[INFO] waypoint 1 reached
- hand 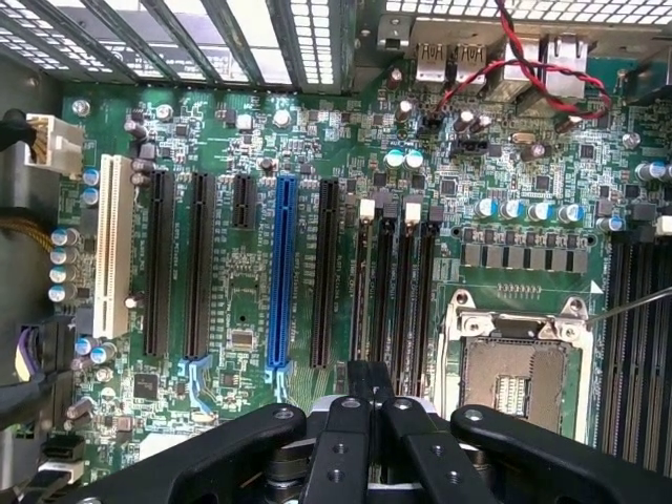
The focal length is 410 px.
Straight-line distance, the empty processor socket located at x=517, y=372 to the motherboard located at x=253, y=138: 17.3 cm.
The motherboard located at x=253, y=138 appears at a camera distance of 20.3 cm.
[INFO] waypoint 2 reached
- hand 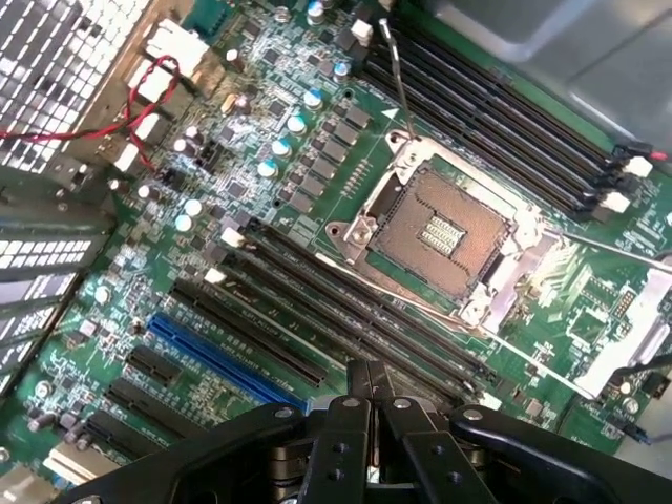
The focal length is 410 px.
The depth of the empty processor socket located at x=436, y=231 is 21.2 cm.
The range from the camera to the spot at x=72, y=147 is 17.9 cm.
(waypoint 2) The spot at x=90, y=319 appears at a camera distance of 21.3 cm.
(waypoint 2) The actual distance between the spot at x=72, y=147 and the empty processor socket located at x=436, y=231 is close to 17.3 cm.
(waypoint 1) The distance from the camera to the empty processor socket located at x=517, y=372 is 20.2 cm.
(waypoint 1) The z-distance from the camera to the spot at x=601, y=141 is 20.0 cm.
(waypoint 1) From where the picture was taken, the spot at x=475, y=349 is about 20.2 cm away.
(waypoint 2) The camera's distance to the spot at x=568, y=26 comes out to 16.9 cm.
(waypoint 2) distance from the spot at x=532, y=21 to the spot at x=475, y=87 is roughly 3.8 cm
